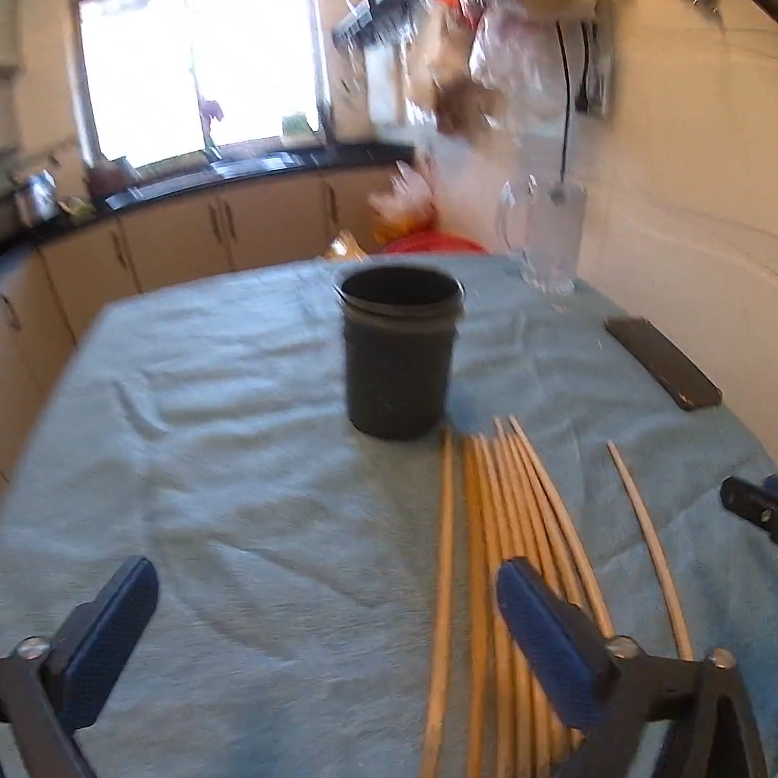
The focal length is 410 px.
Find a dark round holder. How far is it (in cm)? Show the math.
Location: (401, 358)
Opposite edges: (344, 352), (453, 352)
Size in pixels = 453 - 344 = 109 px
Physical size ≈ 6.9 cm
Depth = focal length * physical size / size in pixels = 410 * 6.9 / 109 = 26.0 cm
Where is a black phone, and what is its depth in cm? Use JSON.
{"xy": [664, 362], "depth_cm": 32.9}
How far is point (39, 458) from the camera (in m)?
0.295
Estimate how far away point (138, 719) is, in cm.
15.2
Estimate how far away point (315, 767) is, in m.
0.139
